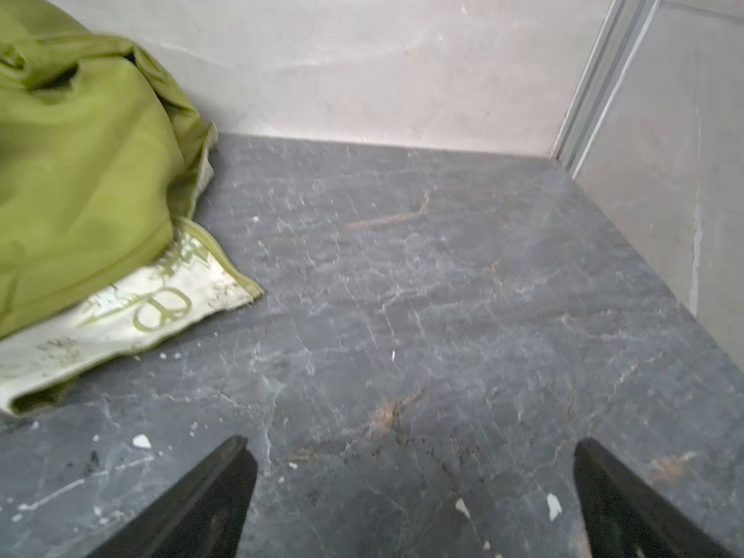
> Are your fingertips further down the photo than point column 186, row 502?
no
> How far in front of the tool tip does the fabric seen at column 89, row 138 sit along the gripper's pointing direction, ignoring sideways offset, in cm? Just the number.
18.7
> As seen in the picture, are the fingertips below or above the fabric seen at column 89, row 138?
below
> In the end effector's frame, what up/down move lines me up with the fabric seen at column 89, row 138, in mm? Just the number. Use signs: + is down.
-57
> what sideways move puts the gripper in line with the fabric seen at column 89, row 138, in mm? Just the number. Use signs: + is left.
227
